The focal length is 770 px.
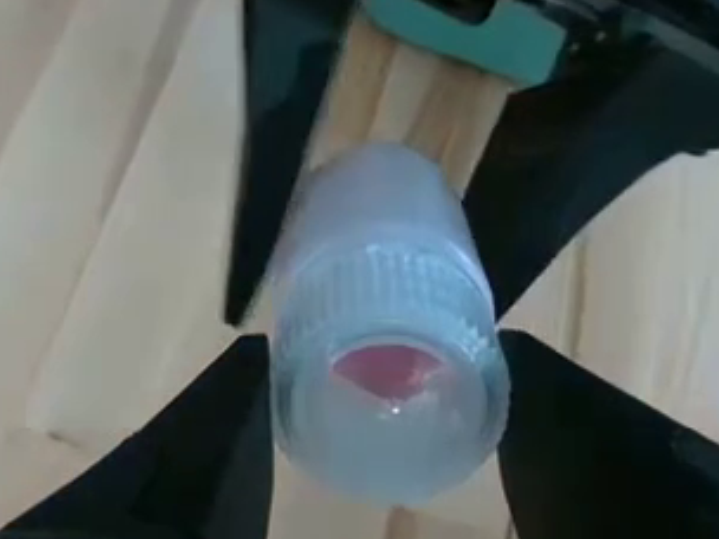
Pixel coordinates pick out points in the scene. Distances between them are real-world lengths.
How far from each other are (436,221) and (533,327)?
0.208 m

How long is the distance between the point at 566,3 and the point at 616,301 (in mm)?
202

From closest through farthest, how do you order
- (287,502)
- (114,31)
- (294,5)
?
(294,5)
(287,502)
(114,31)

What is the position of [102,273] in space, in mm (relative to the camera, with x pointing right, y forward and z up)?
(-94, 280, -1)

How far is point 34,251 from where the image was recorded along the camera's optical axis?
277 mm

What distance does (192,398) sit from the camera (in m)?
0.086

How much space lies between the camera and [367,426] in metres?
0.099

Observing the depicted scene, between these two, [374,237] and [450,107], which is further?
[450,107]

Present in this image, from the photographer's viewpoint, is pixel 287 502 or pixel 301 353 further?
pixel 287 502

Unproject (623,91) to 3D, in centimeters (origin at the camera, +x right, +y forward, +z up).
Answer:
(4.4, 13.1, 3.0)

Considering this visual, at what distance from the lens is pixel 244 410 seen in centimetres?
8.3

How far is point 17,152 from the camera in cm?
28.7

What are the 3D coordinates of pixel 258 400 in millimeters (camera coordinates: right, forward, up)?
(-11, 87, -15)

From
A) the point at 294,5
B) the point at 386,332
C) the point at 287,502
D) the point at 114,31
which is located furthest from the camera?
the point at 114,31

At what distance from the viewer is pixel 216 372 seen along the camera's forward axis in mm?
94

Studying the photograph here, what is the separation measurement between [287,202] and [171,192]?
174 millimetres

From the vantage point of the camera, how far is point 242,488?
8.0 cm

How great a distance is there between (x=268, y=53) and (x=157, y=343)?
0.171 m

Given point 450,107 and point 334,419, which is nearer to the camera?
point 334,419

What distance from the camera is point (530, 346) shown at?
0.331ft

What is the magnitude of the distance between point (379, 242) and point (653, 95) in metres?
0.058

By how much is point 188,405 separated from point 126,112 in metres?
0.244

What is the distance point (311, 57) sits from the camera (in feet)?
0.421
